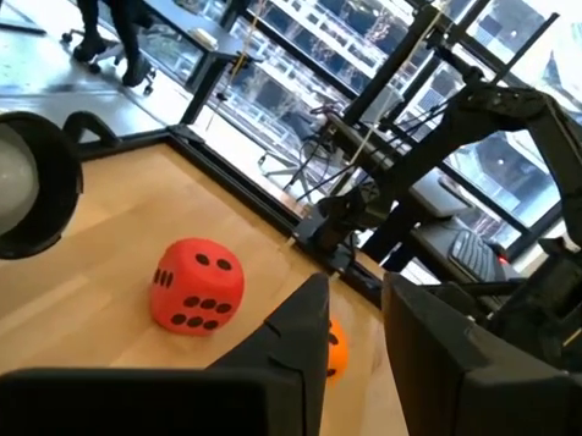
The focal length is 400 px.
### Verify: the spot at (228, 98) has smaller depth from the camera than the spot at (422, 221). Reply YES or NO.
NO

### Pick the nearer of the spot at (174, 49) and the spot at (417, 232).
the spot at (417, 232)

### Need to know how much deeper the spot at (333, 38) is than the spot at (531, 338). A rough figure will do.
2.8 m

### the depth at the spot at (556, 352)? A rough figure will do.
0.4 m

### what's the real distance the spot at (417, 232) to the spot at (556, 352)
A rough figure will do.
0.9 m

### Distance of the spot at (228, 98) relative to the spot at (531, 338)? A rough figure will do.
3.5 m

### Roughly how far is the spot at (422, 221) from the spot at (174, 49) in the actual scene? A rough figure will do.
3.0 m

